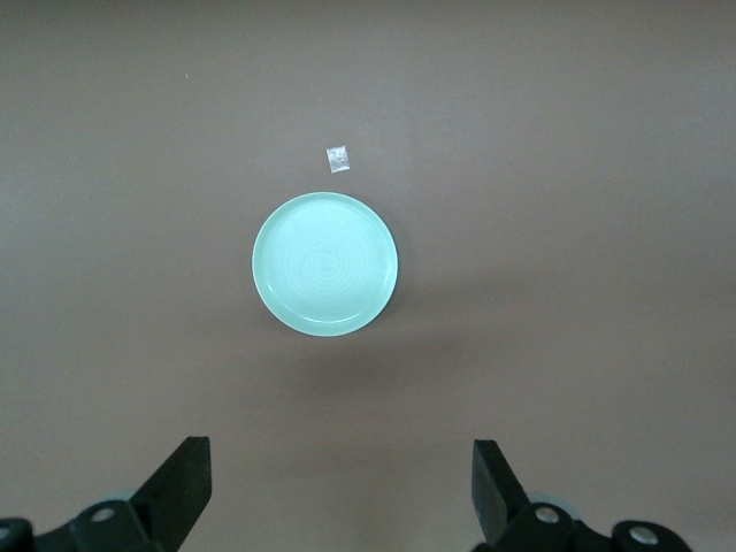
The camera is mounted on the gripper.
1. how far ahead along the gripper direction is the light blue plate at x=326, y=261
42.4 cm in the pointing direction.
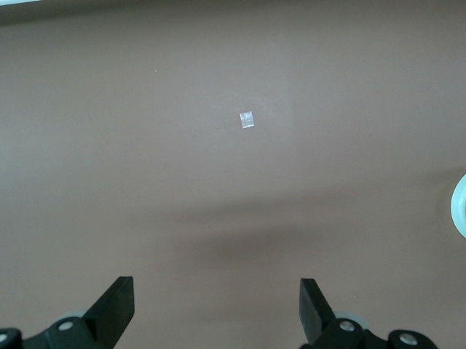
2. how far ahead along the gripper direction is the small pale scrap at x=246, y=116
42.3 cm in the pointing direction.
